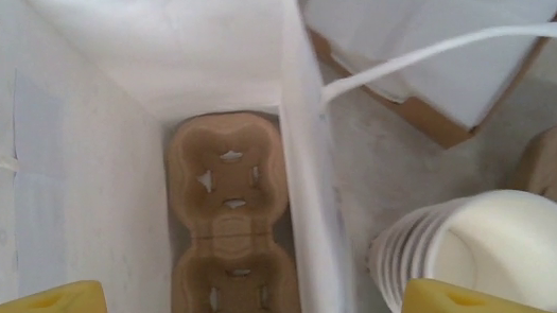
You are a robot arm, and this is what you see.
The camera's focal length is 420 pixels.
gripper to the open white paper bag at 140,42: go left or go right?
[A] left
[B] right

[A]

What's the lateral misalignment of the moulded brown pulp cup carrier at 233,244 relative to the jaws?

left by 1.5 centimetres

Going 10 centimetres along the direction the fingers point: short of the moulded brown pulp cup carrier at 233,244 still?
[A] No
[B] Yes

[B]

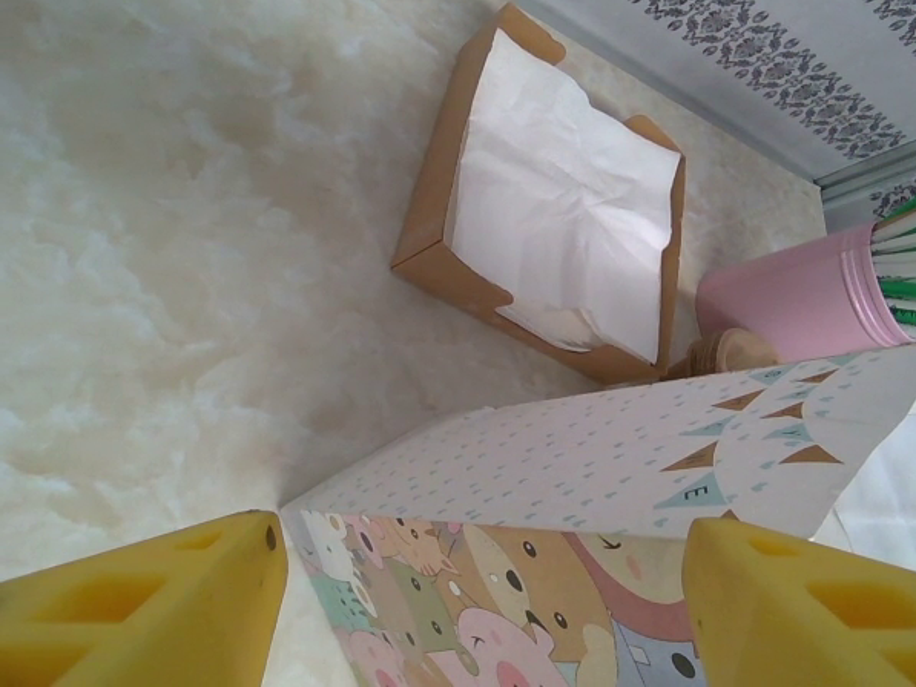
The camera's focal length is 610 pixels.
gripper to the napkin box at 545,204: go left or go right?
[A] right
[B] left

[A]

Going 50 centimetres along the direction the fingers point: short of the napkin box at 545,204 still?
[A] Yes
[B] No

[B]

